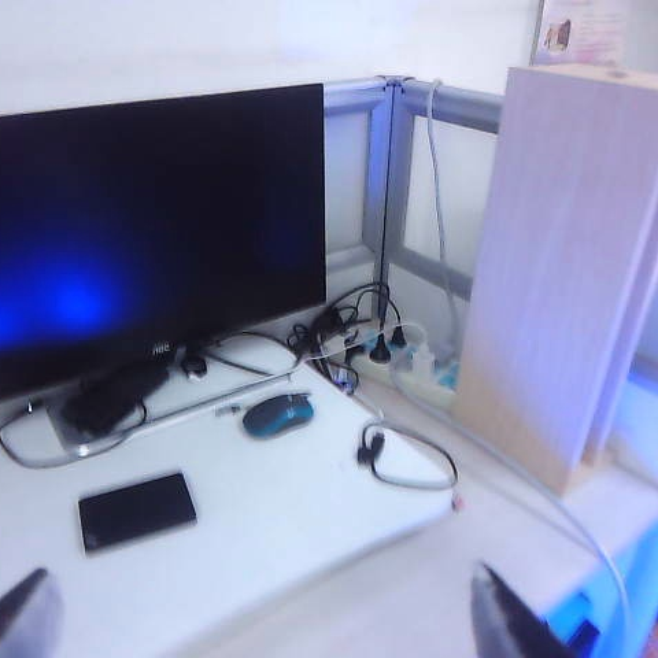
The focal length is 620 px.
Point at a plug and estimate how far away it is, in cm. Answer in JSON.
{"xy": [380, 355], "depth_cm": 103.5}
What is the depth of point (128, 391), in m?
0.85
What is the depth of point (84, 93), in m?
0.79
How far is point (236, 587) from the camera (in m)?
0.62
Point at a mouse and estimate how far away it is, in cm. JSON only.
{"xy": [285, 411], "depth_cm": 82.4}
